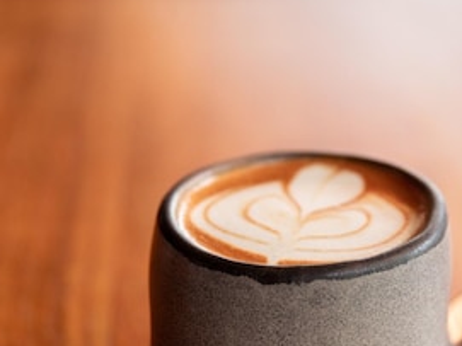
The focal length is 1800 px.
depth reading for the hot cappuccino at [302, 210] (cm) ... 52.6
spatial distance the hot cappuccino at [302, 210] to the cup rim at [304, 270] (cm) ... 5.5
the cup rim at [304, 270] depth estimate (cm) ... 47.4
estimated depth of the surface at [323, 171] (cm) ... 55.0
viewer distance to the surface at [239, 184] (cm) ... 54.1
the surface at [329, 179] distance to camera (cm) ... 54.6
